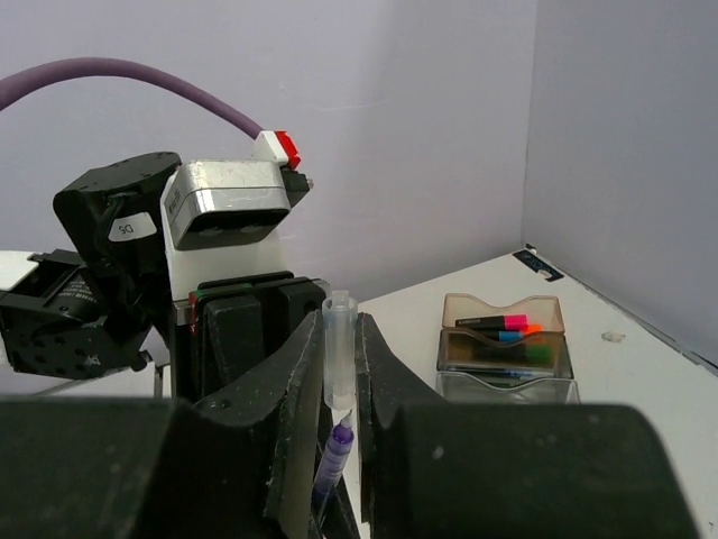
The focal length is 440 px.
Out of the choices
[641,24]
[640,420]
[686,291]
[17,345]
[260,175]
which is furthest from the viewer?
[686,291]

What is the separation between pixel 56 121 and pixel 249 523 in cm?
65.1

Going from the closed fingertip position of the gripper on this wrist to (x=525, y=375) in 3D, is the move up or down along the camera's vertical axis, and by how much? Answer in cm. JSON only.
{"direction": "down", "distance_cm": 11.9}

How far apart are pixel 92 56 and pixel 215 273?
484mm

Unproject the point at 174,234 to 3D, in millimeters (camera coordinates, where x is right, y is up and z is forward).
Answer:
(-80, 18, 189)

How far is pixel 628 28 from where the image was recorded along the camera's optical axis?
55.1 cm

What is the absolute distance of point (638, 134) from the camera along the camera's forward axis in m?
0.583

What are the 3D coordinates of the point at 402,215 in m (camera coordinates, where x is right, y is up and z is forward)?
(0.076, 0.109, 0.784)

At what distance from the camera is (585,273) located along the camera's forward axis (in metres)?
0.764

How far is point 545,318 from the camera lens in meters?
0.648

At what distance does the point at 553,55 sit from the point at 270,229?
668 mm

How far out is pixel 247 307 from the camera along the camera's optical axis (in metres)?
0.193

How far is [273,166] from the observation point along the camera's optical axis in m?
0.187

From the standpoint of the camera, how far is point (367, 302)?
792mm

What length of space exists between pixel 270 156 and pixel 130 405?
17.5cm

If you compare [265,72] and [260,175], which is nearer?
[260,175]

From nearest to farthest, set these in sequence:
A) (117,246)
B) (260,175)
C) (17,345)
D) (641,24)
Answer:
(260,175), (117,246), (17,345), (641,24)

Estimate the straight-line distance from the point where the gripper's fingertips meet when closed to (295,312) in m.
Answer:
0.063

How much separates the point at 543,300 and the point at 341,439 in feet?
1.797

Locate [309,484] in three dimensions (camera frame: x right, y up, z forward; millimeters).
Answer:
(-12, -49, 103)

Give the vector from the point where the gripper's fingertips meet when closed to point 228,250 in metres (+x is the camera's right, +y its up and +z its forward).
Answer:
(-0.056, 0.029, 0.060)

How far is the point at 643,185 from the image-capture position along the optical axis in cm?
60.2

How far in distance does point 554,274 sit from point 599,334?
0.533ft

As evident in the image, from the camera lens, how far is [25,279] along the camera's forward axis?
28.1 centimetres

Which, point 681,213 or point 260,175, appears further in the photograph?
point 681,213

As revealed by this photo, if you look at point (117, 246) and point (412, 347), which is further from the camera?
point (412, 347)

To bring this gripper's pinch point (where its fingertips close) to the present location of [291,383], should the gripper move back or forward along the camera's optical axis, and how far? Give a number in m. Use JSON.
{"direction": "back", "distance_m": 0.061}
